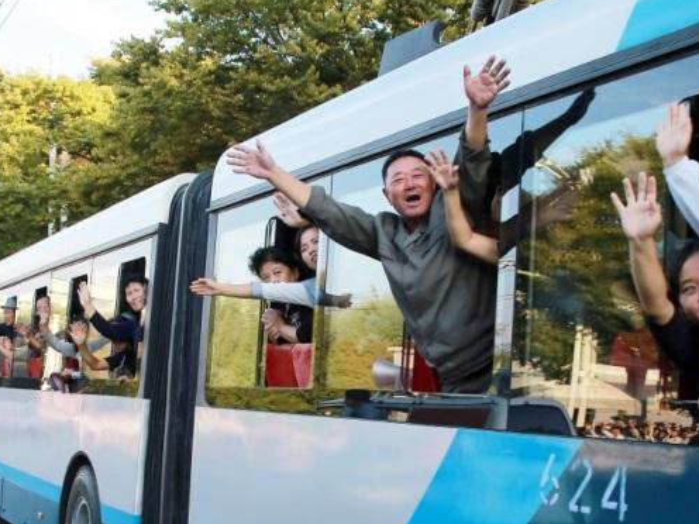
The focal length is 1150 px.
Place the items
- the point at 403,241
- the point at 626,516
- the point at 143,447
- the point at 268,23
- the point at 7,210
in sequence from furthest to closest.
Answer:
the point at 7,210, the point at 268,23, the point at 143,447, the point at 403,241, the point at 626,516

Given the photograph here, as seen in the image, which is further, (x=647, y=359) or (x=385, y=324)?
(x=385, y=324)

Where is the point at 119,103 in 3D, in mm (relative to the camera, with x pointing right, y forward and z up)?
(-3985, 19948, 2742)

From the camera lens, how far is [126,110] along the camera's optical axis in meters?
19.2

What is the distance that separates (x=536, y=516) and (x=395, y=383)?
3.86 ft

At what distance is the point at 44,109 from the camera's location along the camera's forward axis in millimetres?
42240

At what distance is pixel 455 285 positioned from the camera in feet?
14.9

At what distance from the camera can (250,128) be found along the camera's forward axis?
18.0 metres

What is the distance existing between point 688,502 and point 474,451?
3.54 ft

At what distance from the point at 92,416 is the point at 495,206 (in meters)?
5.22

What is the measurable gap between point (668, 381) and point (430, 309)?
141 centimetres

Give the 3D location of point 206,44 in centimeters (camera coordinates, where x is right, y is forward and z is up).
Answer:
(-230, 1858, 351)

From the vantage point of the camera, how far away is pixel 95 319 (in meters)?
8.98

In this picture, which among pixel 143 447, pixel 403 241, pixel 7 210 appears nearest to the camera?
pixel 403 241

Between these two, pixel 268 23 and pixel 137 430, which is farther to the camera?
pixel 268 23

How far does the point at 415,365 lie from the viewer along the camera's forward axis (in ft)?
15.5

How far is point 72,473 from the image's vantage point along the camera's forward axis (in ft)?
30.2

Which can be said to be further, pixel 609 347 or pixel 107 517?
pixel 107 517

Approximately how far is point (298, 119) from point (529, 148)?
2.35 meters

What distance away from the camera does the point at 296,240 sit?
5.83 meters

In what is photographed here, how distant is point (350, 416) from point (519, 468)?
1.33 metres

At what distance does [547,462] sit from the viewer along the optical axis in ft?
12.5

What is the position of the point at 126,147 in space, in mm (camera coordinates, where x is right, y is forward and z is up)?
(-3806, 19648, 1957)
